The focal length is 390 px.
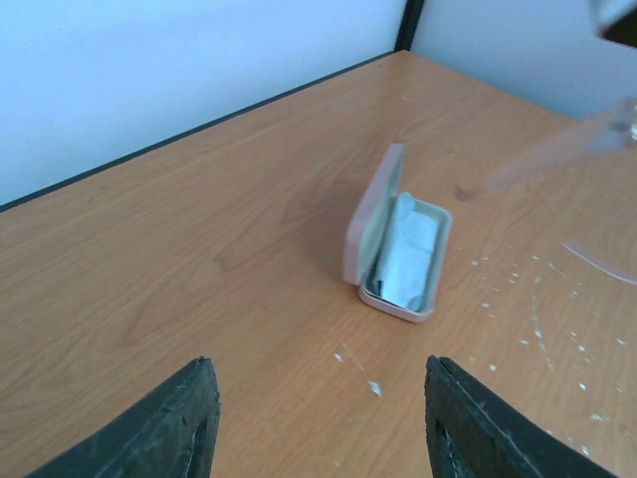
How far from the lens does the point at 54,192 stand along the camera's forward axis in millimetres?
411

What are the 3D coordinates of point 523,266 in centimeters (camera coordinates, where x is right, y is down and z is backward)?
(23.1, 2.9, -43.0)

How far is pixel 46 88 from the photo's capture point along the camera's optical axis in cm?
39.1

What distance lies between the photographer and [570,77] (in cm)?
71.4

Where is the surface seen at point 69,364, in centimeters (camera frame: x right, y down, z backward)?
(-18.5, 9.4, -29.0)

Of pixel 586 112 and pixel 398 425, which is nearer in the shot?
pixel 398 425

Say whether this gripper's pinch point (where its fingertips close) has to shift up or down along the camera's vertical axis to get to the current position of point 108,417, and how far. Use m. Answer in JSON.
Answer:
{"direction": "down", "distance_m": 0.089}

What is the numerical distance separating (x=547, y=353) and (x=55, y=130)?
1.799 feet

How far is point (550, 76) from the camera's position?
28.88 inches

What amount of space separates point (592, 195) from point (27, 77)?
70.2cm

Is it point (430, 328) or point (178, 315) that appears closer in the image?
point (178, 315)

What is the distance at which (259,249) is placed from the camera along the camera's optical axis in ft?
1.297

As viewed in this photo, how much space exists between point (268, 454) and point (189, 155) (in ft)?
1.170

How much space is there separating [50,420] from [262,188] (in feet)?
0.969

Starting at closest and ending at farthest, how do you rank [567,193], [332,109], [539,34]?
[567,193]
[332,109]
[539,34]

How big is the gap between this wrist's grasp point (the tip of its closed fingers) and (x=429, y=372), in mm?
27

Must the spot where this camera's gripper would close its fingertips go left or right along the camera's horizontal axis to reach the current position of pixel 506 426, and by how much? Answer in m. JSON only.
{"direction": "right", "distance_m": 0.029}

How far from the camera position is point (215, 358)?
12.20 inches

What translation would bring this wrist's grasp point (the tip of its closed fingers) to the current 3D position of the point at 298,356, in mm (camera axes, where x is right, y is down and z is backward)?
(-15, 60, -226)

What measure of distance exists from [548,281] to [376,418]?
0.259 meters

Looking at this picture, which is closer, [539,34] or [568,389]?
[568,389]

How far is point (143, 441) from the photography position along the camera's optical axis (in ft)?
0.199

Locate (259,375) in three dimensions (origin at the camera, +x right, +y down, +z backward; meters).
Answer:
(-0.044, 0.106, -0.304)

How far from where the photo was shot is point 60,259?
354 millimetres

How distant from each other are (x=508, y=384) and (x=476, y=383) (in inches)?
11.82

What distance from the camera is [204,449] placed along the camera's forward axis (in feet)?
0.287

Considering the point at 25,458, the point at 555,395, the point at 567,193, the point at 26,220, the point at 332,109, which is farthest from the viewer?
the point at 332,109
